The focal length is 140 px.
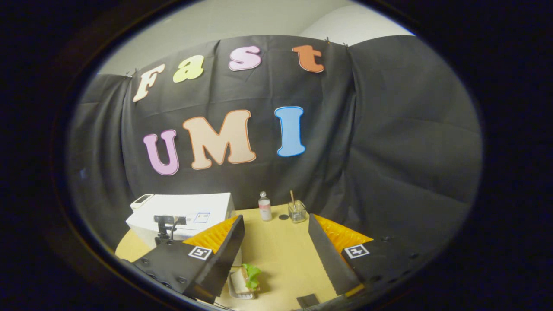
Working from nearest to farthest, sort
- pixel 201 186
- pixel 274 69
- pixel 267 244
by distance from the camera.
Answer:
pixel 267 244, pixel 274 69, pixel 201 186

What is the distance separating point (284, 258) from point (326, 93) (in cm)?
95.2

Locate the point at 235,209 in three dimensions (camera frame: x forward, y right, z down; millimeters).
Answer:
(788, -250, 350)

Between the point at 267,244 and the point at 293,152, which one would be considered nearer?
the point at 267,244

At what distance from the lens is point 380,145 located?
59.0 centimetres

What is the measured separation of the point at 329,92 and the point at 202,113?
71.0cm

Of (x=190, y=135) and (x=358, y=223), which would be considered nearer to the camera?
(x=190, y=135)

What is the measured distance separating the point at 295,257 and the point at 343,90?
39.56 inches

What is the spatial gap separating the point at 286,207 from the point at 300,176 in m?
0.24

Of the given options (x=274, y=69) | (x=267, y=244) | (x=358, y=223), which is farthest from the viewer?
(x=358, y=223)

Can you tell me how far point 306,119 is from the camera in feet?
2.30

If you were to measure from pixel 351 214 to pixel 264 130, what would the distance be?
93.6 centimetres

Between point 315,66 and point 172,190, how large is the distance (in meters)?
1.25

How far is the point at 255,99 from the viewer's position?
24.88 inches

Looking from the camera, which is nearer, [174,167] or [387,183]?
[387,183]

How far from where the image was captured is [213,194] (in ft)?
1.75

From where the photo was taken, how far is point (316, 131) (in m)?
0.73

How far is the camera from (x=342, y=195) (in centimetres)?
89.4

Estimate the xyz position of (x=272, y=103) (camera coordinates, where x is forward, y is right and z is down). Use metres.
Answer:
(0.649, -0.017, -0.323)

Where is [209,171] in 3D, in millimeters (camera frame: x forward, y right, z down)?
(694, -361, 74)

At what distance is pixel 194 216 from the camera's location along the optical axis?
0.37 metres

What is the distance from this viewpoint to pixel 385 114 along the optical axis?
0.52 meters

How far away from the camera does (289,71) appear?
609 millimetres
